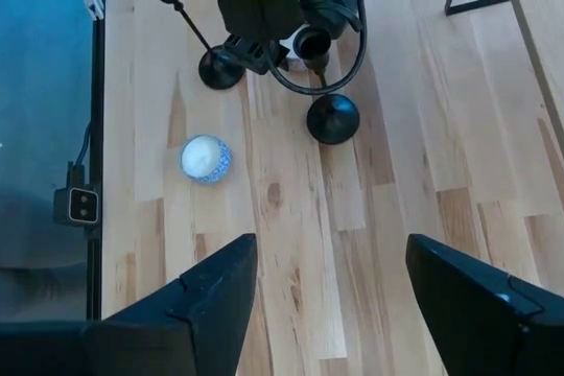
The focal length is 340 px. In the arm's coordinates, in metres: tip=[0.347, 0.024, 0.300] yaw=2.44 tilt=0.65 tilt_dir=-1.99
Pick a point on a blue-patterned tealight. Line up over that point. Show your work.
Blue-patterned tealight: at (206, 158)
Where the gripper would land: (368, 270)
Offset right in the image ≈ -0.198 m
Offset up in the image ≈ 0.139 m
Image right, in the arm's axes = (cos(yaw), sin(yaw)) = (cos(2.44), sin(2.44)) = (-0.764, 0.645)
Image up, in the arm's axes = (-sin(yaw), cos(yaw)) = (-0.645, -0.764)
Move = offset right · image right + offset up · image up = -0.198 · (-0.764, 0.645) + 0.139 · (-0.645, -0.764) = (0.062, -0.234) m
Target = tip + move = (0.347, 0.024) + (0.062, -0.234) = (0.409, -0.210) m
Length of the move = √(0.062² + (-0.234)²) = 0.242 m
Lined up already (within 0.02 m)? 0.242 ≥ 0.02, so no
